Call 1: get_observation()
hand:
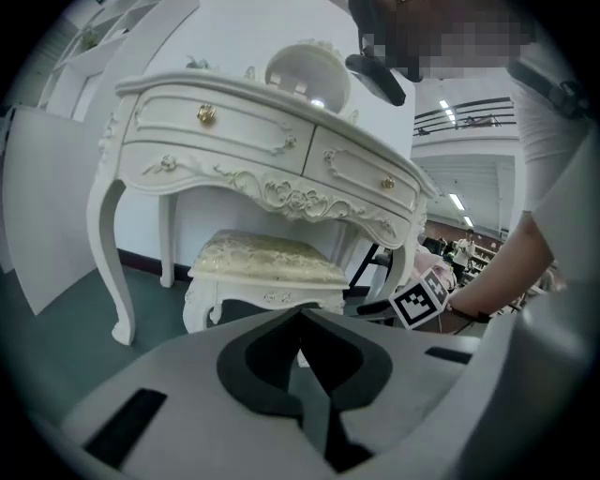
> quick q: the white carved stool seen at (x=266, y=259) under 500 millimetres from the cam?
yes
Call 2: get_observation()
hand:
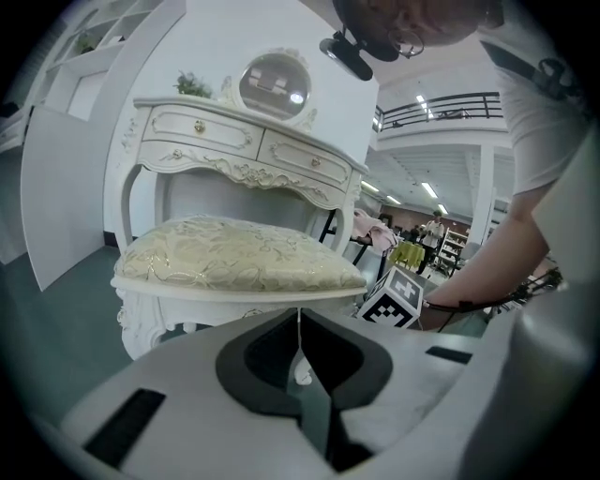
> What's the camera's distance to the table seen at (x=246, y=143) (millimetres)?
402 millimetres
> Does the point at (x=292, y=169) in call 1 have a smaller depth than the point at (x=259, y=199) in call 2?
yes
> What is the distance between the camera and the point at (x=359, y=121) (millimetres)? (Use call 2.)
917 millimetres
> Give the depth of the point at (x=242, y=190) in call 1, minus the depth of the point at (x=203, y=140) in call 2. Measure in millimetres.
-96 millimetres
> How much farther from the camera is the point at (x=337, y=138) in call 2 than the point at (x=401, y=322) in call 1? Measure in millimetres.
693 millimetres
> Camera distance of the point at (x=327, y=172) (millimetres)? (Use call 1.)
282 millimetres
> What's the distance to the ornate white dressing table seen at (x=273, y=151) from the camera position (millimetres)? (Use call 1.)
241 millimetres
